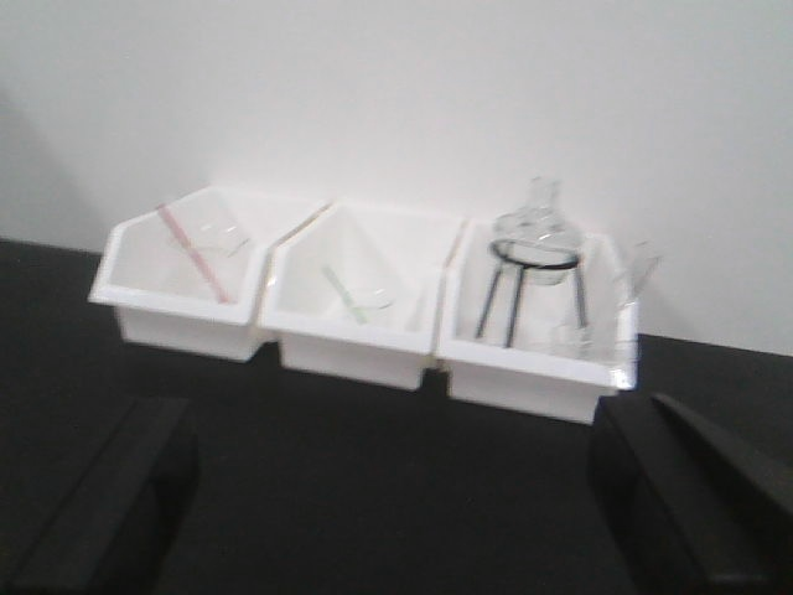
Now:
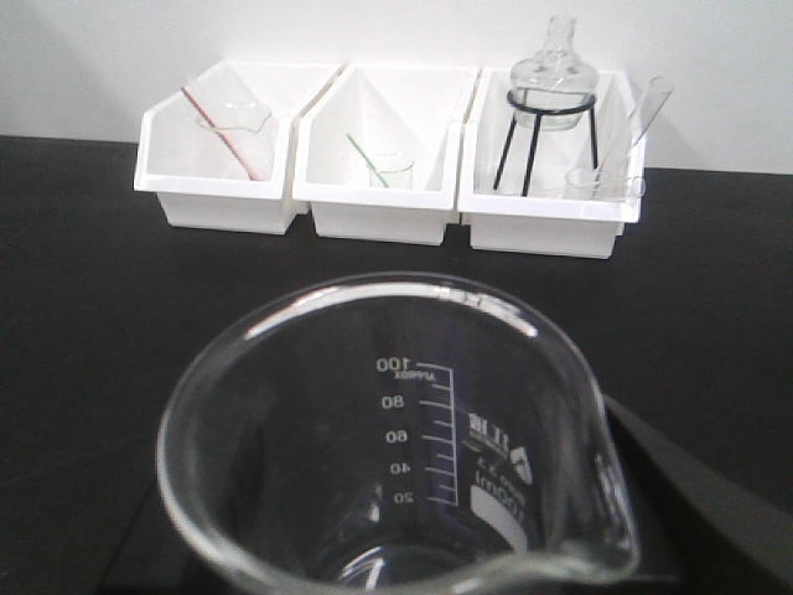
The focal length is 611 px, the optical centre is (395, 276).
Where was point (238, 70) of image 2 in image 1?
[226, 194]
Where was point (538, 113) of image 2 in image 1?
[522, 266]
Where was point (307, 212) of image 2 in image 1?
[275, 341]
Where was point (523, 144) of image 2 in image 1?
[507, 295]
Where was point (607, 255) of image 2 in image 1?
[591, 421]
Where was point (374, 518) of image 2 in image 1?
out of view
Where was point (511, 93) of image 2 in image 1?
[494, 244]
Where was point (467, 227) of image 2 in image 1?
[446, 374]
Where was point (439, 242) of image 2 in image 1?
[414, 387]
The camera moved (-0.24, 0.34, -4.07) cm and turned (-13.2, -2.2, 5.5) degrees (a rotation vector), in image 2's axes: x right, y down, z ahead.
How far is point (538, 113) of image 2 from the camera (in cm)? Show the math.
Match in image 1: (522, 266)
Lens distortion: small
Without the rotation = (522, 266) rotated by (13.2, 2.2, -5.5) degrees = (543, 108)
Parallax in x = 543 − 538 = 5 px, too small to triangulate
Depth ≈ 54.7 cm
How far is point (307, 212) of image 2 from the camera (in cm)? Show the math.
Match in image 1: (275, 341)
Lens distortion: small
Without the rotation = (275, 341) rotated by (13.2, 2.2, -5.5) degrees = (299, 210)
Parallax in x = 299 − 307 = -8 px, too small to triangulate
Depth ≈ 66.0 cm
